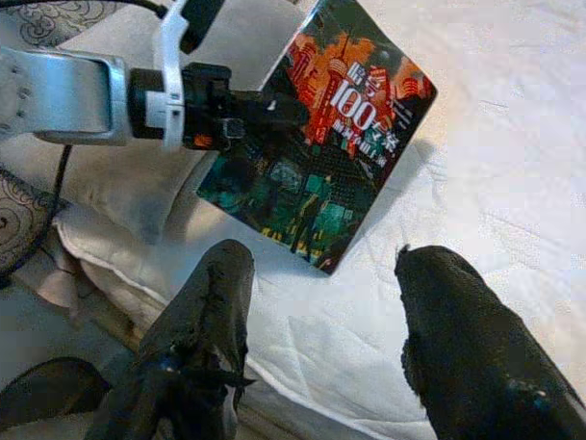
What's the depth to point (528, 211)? I'd estimate 33.7 centimeters.
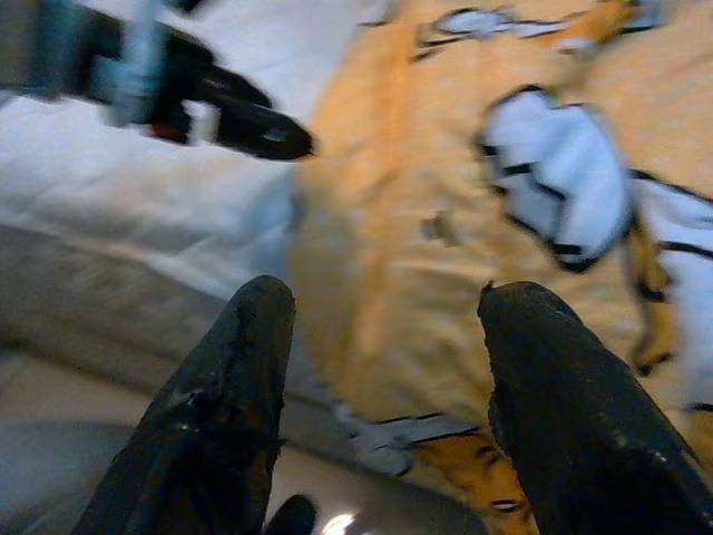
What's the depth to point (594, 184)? I'd estimate 26.8 centimeters.
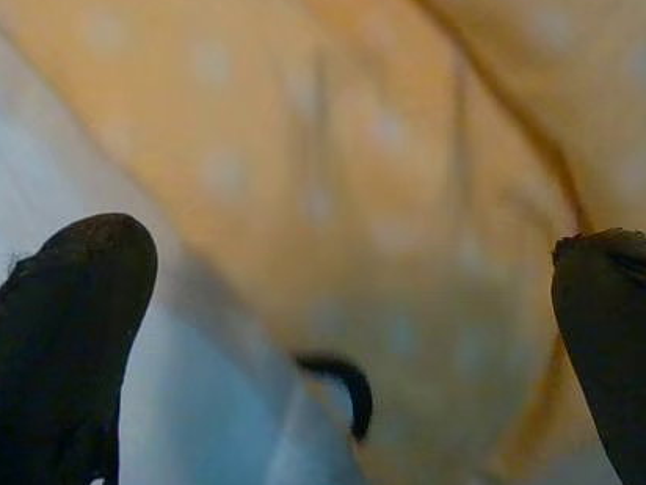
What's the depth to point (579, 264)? I'd estimate 9.7 centimeters.
